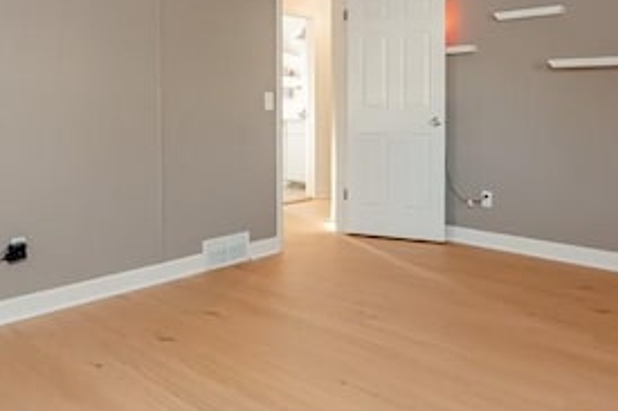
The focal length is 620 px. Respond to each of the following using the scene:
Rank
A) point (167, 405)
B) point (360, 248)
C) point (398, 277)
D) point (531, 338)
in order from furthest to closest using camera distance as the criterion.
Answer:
point (360, 248) > point (398, 277) > point (531, 338) > point (167, 405)

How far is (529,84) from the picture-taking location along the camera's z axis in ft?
15.1

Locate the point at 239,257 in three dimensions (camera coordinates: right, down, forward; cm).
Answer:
(-50, 34, 438)

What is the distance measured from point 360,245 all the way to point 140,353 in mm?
2433

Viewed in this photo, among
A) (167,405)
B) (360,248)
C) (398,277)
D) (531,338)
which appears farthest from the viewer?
(360,248)

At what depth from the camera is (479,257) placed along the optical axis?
4.68 metres

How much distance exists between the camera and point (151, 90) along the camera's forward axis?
12.1 ft

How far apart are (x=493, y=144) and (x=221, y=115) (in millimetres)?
2107

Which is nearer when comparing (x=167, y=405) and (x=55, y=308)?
(x=167, y=405)

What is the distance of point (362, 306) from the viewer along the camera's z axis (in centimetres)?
356

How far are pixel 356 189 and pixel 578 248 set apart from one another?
1.68 meters

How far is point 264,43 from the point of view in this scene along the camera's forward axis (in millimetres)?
4397

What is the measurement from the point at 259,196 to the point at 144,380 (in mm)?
2123

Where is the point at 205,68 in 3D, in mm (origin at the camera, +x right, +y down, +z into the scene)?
(-699, -924, 4007)

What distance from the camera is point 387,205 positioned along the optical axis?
517 centimetres

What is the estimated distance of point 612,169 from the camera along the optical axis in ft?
14.2

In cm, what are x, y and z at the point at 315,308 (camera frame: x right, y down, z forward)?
(2, 54, 351)

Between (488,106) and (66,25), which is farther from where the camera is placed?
(488,106)

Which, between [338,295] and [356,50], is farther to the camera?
[356,50]

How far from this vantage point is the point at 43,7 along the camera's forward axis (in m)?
3.09

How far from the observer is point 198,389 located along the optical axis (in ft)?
8.32

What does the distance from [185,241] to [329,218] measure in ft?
7.39

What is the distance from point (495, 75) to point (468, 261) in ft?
4.67
